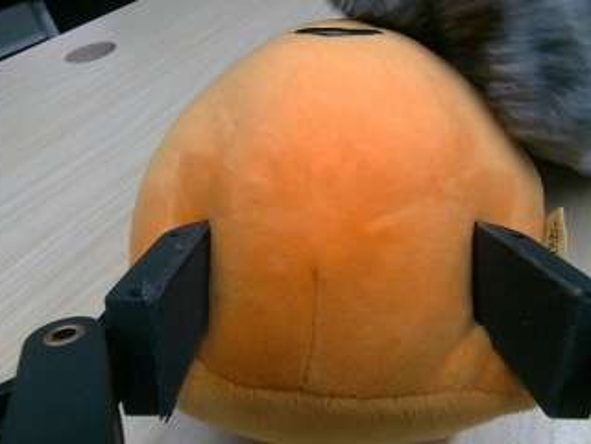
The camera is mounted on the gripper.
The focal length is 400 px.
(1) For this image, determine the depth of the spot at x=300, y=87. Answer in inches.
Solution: I'd say 3.6 in.
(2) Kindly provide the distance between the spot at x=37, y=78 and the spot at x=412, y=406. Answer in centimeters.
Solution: That's roughly 42.9 cm.
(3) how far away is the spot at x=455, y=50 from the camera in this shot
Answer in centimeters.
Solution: Depth: 11.4 cm.
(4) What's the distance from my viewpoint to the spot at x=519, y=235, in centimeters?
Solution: Roughly 8.3 cm from the viewpoint.
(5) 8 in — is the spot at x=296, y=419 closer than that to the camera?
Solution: yep
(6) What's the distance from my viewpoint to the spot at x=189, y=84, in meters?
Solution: Roughly 0.328 m.
